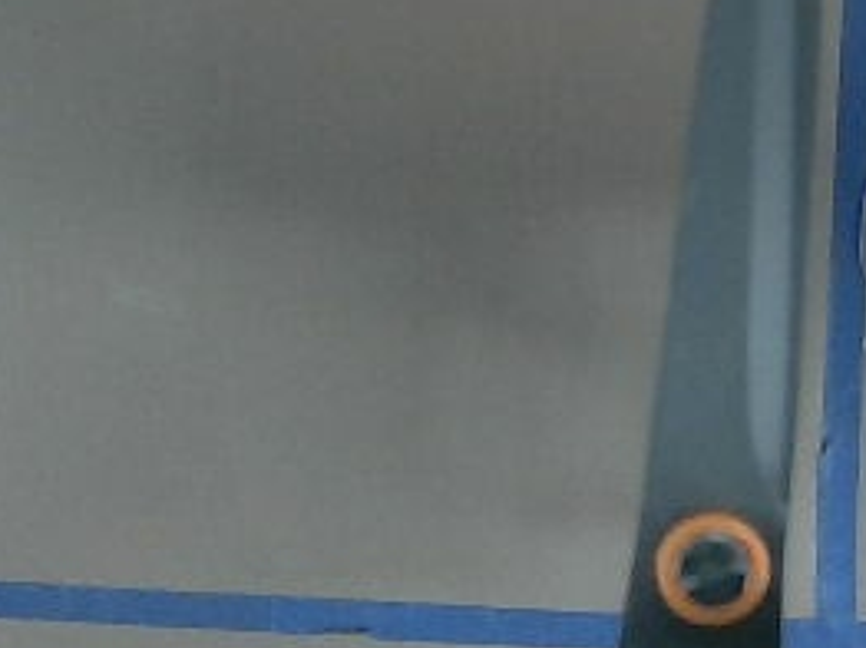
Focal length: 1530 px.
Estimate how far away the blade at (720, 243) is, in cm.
15.9
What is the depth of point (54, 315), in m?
0.406
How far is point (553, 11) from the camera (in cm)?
39.5
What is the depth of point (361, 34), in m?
0.398
